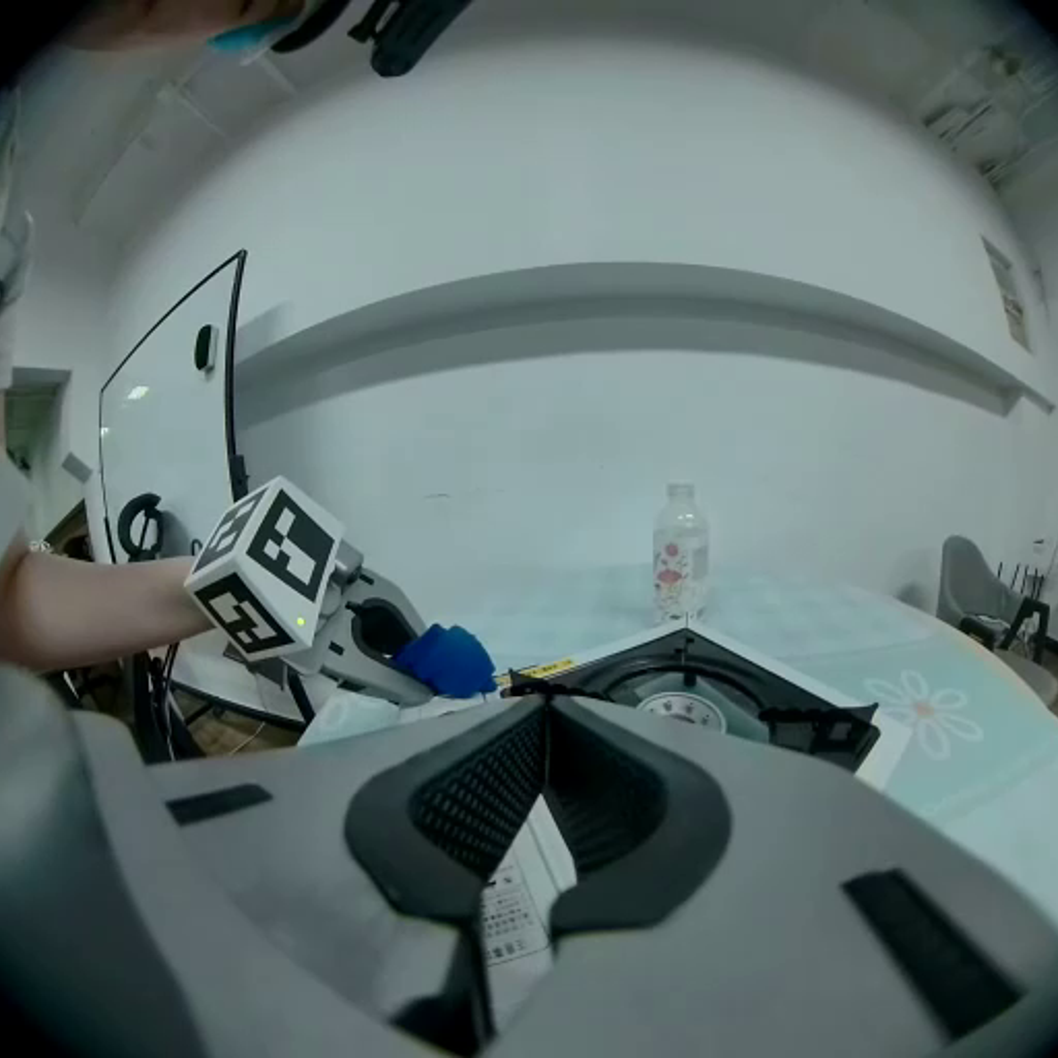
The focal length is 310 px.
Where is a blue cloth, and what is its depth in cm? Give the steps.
Location: (445, 660)
Edge pixels: (433, 688), (472, 634)
Apparent span = √((472 − 433)² + (688 − 634)²) = 67 px
True span ≈ 5.3 cm
Distance from the camera = focal length × true span ÷ apparent span = 310 × 5.3 ÷ 67 = 24.5 cm
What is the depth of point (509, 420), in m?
0.778
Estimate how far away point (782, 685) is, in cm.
20.9
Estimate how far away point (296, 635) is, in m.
0.134
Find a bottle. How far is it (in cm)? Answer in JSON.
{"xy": [680, 527], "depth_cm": 42.0}
